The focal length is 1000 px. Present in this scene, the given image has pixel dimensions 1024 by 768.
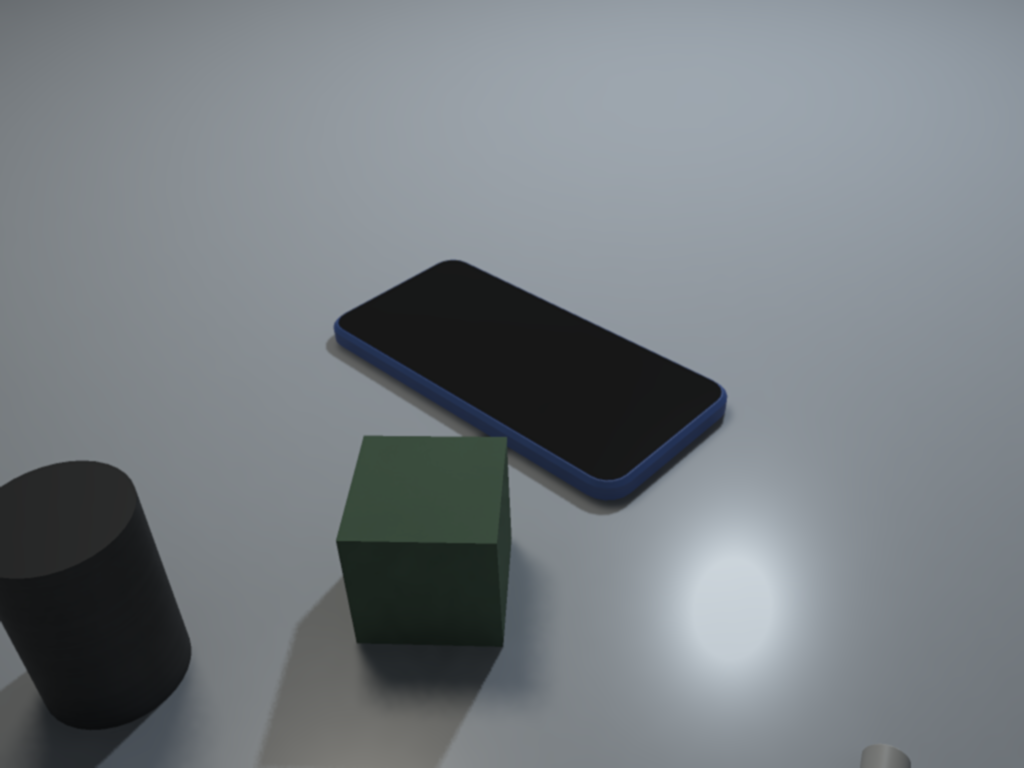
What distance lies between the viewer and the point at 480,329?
375mm

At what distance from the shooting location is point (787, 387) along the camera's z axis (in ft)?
1.163

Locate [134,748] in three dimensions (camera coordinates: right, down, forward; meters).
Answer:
(-0.094, 0.091, 0.249)

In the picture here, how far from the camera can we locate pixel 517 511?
1.018 ft

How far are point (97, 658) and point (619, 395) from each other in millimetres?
180

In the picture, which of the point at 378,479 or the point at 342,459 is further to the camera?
the point at 342,459

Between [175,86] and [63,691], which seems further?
[175,86]

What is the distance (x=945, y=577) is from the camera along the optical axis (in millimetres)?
283

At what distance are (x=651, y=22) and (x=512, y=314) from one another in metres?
0.373

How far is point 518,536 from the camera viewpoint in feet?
0.990

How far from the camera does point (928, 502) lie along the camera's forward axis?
0.307m

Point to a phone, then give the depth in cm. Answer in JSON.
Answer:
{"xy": [535, 376], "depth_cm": 35.1}

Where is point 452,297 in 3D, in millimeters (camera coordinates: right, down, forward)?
(-23, -34, 394)

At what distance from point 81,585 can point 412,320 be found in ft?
0.594

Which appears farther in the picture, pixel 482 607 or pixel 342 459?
pixel 342 459

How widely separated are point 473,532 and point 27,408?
0.201 m

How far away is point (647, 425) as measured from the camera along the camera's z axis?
32.8cm

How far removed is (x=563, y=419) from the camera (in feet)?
1.089
